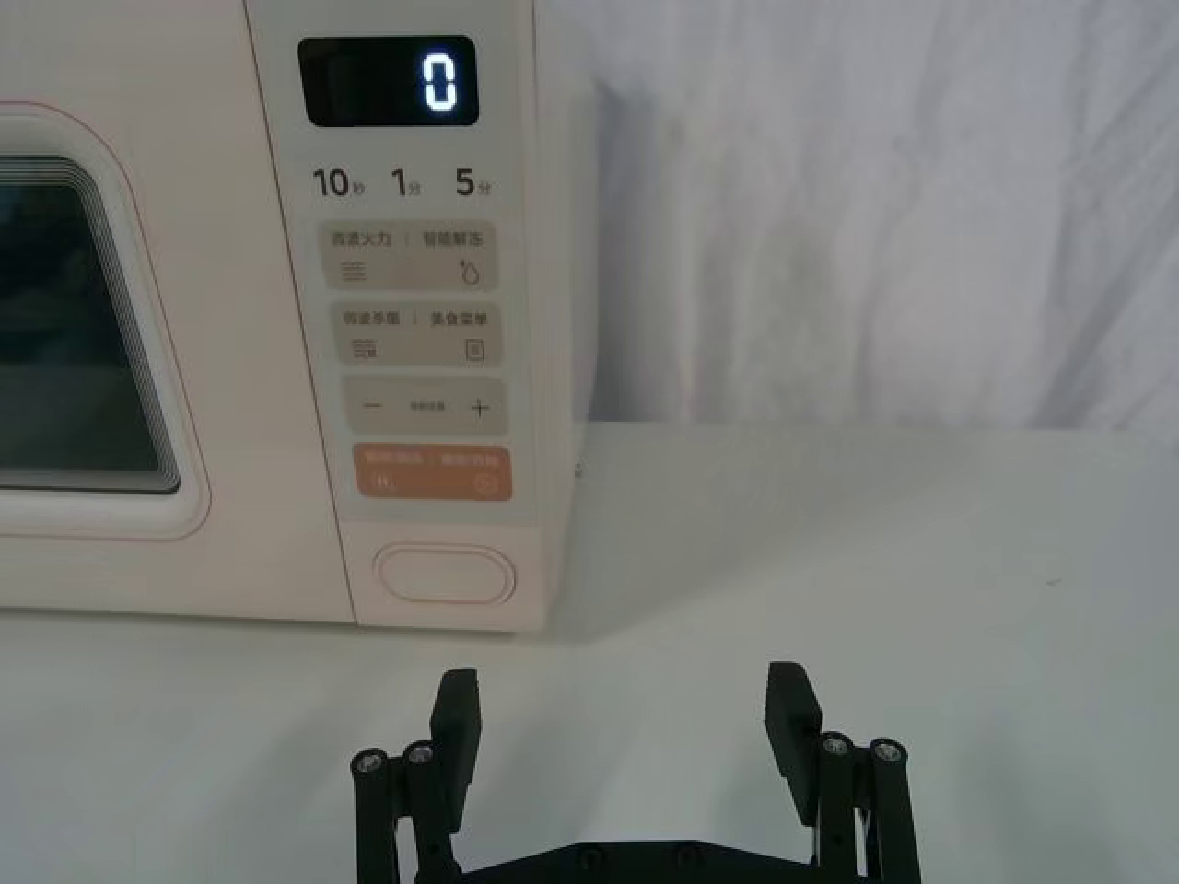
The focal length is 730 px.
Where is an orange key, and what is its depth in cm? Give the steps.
Position in the image: (437, 474)
Edge pixels: (355, 470), (510, 473)
Apparent size = √((510 - 355)² + (473 - 470)²) = 155 px
Real size ≈ 5.8 cm
Distance from the camera = focal length · real size / apparent size = 730 · 5.8 / 155 = 27.3 cm
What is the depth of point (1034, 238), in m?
0.526
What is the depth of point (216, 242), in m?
0.238
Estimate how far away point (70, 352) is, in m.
0.266
